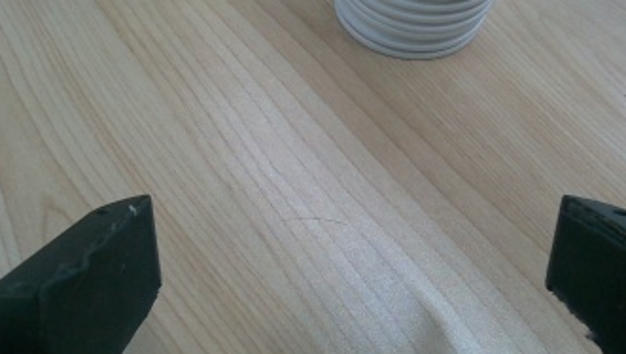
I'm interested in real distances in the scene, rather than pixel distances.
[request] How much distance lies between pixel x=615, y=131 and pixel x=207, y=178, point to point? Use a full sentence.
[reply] Pixel x=615, y=131 and pixel x=207, y=178 are 17.2 cm apart.
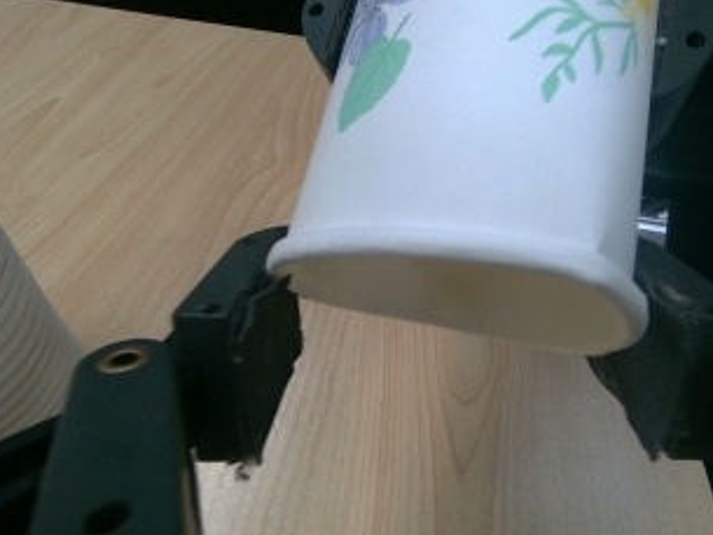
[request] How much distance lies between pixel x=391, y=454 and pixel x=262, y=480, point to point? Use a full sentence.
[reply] Pixel x=391, y=454 and pixel x=262, y=480 are 4.8 cm apart.
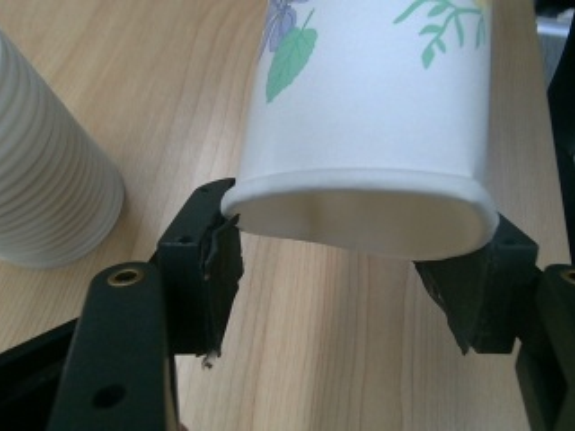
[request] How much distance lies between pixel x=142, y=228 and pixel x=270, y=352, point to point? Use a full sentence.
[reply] Pixel x=142, y=228 and pixel x=270, y=352 are 9.4 cm apart.
